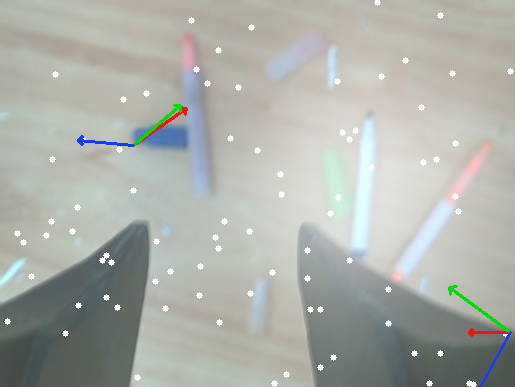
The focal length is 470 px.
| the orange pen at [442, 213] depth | 27.7 centimeters |
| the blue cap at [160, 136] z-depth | 28.3 centimeters |
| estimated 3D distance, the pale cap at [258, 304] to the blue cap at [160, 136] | 11.8 centimeters |
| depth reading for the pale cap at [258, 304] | 28.8 centimeters |
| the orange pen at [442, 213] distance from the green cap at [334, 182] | 6.3 centimeters |
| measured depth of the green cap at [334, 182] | 28.0 centimeters |
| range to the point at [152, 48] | 29.8 centimeters |
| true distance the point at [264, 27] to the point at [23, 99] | 16.7 centimeters |
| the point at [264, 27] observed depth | 29.4 centimeters |
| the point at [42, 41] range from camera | 30.2 centimeters |
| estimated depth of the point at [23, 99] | 30.1 centimeters |
